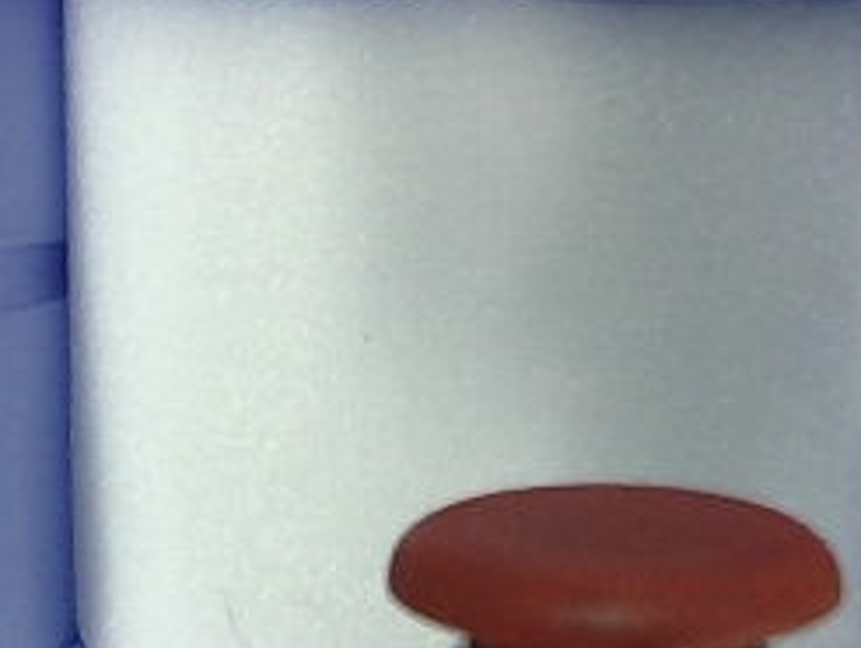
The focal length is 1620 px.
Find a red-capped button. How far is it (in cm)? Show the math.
Location: (558, 576)
Endpoints: (393, 566), (837, 598)
Apparent size = sqrt((837 - 393)**2 + (598 - 566)**2) = 445 px
True size ~ 3.8 cm
Depth = focal length * true size / apparent size = 1620 * 3.8 / 445 = 13.8 cm
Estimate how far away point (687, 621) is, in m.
0.130
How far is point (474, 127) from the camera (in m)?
0.325
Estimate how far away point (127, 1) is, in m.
0.321
